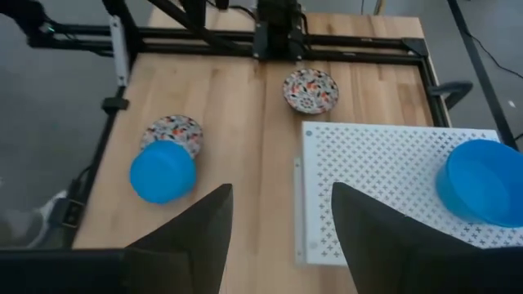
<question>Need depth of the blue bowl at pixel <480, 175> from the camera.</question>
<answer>38.7 cm</answer>
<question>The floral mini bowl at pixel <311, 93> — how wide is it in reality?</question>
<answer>11.8 cm</answer>
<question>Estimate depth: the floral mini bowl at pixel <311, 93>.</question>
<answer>61.5 cm</answer>
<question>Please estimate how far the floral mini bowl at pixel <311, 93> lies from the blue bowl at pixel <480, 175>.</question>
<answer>34.9 cm</answer>
